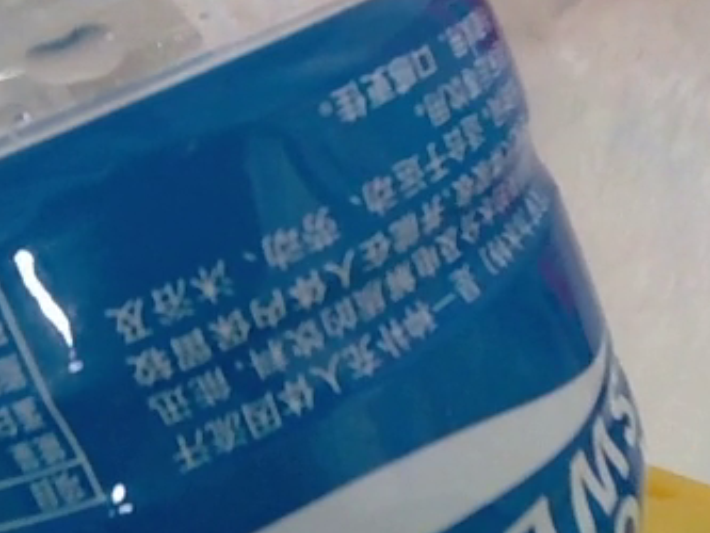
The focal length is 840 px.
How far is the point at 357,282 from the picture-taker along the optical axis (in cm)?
5.7

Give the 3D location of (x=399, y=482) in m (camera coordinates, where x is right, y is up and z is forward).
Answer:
(0.003, -0.014, 0.058)

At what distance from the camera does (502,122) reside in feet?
0.216

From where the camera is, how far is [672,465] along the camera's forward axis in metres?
0.141

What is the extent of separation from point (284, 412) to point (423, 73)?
26mm

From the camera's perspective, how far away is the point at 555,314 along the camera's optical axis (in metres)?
0.067

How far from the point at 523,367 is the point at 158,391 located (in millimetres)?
27

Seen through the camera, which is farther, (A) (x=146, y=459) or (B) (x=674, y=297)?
(B) (x=674, y=297)

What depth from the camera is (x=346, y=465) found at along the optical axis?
0.185 ft

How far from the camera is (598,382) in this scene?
7.0 cm

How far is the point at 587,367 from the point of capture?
69mm

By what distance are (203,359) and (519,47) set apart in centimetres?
9.3

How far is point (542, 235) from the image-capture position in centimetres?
6.9

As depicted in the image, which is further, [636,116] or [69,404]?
[636,116]

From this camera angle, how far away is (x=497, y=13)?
5.07 inches

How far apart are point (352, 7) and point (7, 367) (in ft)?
0.111

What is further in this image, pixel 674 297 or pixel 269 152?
pixel 674 297

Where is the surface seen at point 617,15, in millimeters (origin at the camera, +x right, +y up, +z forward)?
(43, 41, 138)

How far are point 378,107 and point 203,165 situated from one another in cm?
1.3

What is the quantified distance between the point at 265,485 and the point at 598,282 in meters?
0.092

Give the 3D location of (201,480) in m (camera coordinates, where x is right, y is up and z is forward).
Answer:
(-0.010, -0.014, 0.054)
